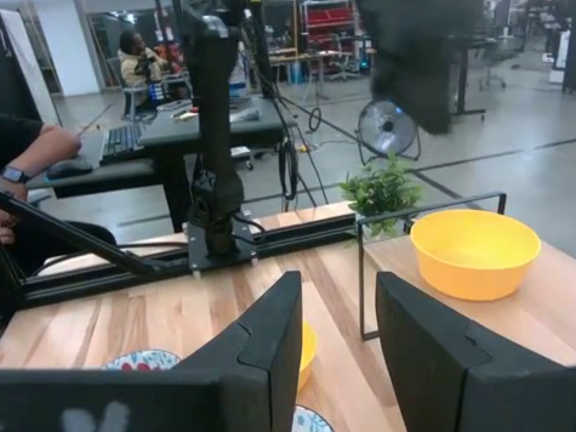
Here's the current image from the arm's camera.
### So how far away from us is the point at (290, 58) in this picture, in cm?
502.9 cm

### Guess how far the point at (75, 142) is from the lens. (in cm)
131.7 cm

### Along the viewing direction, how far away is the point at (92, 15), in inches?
181.6 in

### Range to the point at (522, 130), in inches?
171.6 in

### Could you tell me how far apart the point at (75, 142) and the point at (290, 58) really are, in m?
4.176 m

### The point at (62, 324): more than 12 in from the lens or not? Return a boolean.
True

